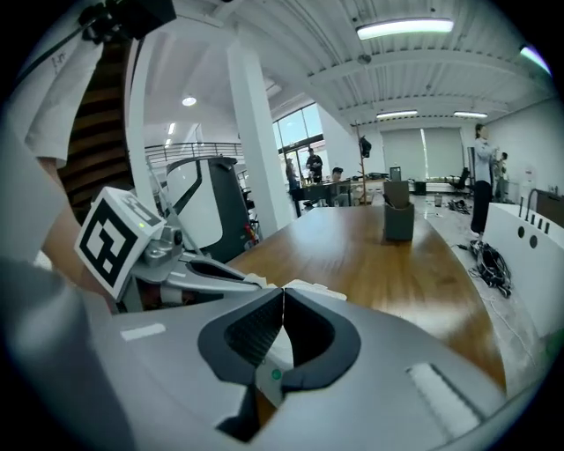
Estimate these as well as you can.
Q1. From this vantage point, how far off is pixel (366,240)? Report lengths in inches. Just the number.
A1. 13.7

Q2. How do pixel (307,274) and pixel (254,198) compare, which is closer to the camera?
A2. pixel (307,274)

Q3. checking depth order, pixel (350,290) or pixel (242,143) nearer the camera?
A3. pixel (350,290)

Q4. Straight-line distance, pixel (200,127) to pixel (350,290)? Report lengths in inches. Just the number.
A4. 339.7

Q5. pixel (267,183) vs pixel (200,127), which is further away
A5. pixel (200,127)

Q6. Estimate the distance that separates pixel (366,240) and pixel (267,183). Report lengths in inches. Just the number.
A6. 32.7

